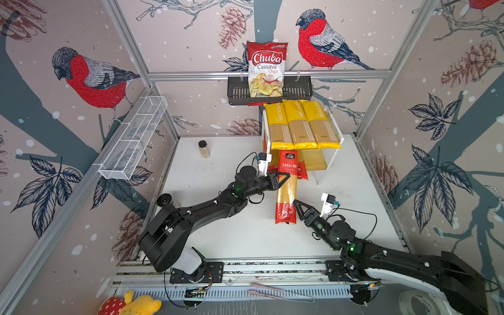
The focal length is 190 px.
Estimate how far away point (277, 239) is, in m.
0.842
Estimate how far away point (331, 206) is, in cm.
70.2
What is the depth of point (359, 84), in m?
1.023
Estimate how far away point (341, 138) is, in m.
0.729
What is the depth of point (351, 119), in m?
1.197
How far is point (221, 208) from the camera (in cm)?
56.9
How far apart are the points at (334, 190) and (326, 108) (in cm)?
42.5
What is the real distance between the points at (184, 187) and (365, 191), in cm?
93.3
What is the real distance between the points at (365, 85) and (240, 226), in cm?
96.2
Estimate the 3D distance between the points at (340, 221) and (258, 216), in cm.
38.0
